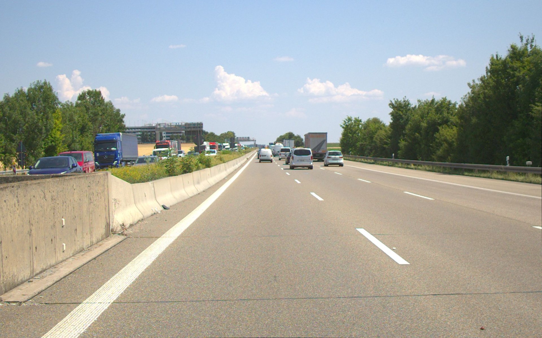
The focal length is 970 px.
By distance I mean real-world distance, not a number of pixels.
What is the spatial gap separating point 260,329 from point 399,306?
6.51ft

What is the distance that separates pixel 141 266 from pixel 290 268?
2.02m

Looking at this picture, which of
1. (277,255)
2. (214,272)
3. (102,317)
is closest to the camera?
(102,317)

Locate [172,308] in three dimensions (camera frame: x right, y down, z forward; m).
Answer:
(-0.95, 1.41, 9.54)

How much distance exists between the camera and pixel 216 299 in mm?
10157

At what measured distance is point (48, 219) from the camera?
11.7 m

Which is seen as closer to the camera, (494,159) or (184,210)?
(184,210)

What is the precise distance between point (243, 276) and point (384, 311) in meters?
2.96

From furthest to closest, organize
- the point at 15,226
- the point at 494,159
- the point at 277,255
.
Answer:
the point at 494,159 > the point at 277,255 > the point at 15,226

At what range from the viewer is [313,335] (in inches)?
323

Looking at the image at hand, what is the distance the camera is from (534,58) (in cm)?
6749

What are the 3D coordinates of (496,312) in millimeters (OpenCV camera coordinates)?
(2208, 1419, 9390)

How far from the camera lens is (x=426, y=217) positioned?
2299cm

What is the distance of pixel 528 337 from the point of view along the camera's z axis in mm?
8077

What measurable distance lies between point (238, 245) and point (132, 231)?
217 centimetres

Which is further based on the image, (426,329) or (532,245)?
(532,245)

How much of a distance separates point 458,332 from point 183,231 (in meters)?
10.9

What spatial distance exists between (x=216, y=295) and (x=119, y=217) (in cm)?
704

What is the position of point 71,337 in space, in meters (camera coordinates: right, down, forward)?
(-1.65, 1.42, 8.05)

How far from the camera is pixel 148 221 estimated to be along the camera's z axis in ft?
69.0

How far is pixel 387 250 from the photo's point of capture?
1526 centimetres

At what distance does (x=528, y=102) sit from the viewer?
62.7m

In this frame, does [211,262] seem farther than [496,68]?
No
